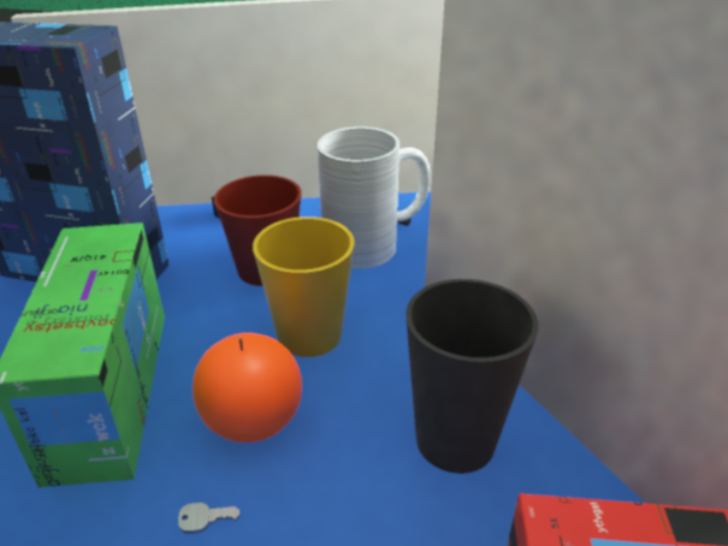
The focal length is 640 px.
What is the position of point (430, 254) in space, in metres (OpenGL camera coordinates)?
(0.054, 0.015, -0.538)

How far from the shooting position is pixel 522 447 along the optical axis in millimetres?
435

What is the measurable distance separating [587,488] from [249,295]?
0.310 m

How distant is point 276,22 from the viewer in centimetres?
92.0

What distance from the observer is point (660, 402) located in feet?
1.209

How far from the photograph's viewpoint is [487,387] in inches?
14.16

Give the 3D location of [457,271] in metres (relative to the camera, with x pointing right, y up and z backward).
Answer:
(0.073, 0.001, -0.509)

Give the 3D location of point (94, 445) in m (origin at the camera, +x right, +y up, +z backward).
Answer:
(-0.167, -0.108, -0.384)

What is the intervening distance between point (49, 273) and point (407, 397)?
0.270m

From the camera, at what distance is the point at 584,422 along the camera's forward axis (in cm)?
43.0

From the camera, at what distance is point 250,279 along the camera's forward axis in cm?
57.5

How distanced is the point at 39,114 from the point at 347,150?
26.8cm

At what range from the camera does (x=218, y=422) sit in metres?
0.400

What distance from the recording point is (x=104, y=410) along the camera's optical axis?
14.46 inches

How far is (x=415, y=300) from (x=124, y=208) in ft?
0.898

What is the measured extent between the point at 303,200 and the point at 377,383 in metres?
0.290

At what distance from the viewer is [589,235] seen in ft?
1.237
